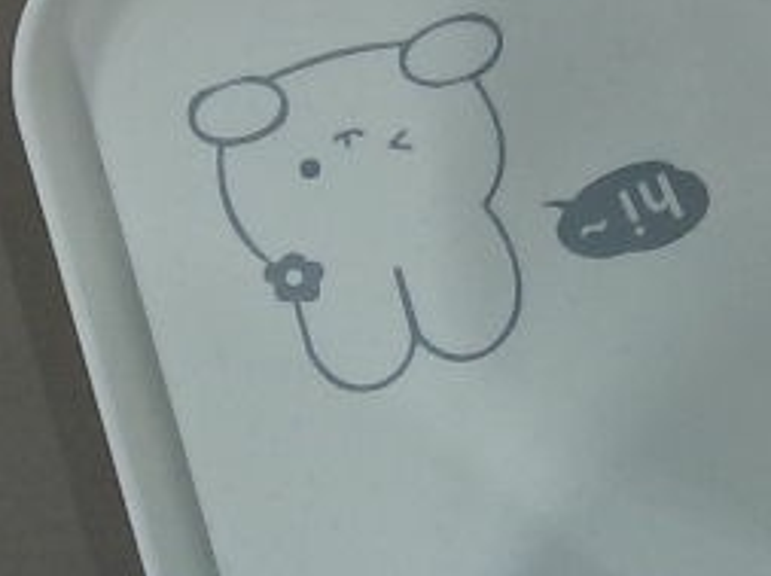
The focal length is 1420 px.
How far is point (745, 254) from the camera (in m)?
0.263
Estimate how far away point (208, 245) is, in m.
0.266
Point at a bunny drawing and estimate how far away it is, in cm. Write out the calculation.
Pixel: (364, 211)
Endpoints: (337, 50), (426, 355)
Apparent size = √((426 − 337)² + (355 − 50)²) = 318 px
True size ≈ 5.9 cm
Depth = focal length × true size / apparent size = 1420 × 5.9 / 318 = 26.3 cm
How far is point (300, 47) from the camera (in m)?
0.266
